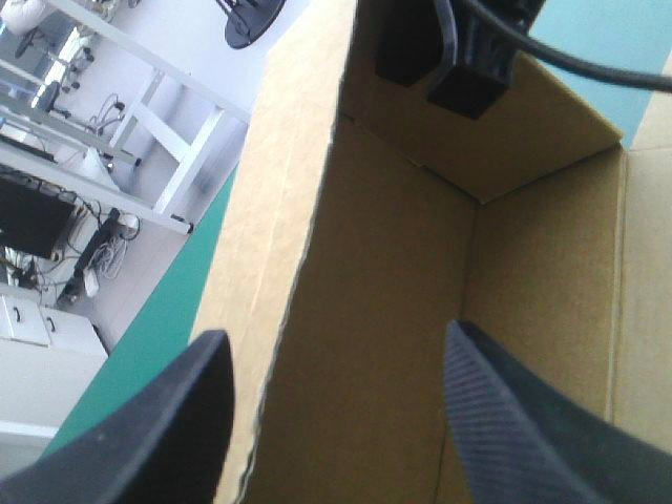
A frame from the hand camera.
What's the distance between point (55, 217) and point (92, 229)? Report lengths in m. Format: JSON
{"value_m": 0.18}
What's the distance between point (161, 68) and point (214, 162)? Report lengths in m. Format: JSON
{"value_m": 0.39}
What's the distance between point (88, 442) and point (61, 38)? Report lengths in m. Format: JSON
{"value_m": 4.07}
